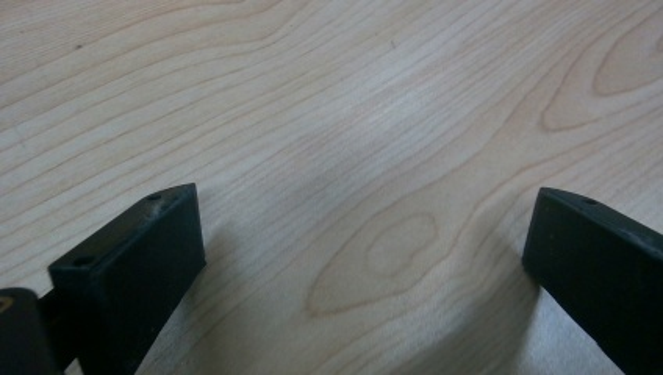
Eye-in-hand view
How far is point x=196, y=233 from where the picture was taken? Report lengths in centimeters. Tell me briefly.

Looks like 8.2 cm.

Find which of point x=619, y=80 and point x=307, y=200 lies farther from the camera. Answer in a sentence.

The farther one is point x=619, y=80.

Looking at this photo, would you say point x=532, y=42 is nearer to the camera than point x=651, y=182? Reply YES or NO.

NO

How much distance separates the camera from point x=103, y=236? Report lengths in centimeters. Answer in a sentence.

It's 6.3 cm away.

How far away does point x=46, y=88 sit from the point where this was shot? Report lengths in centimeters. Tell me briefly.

Roughly 12.5 cm.

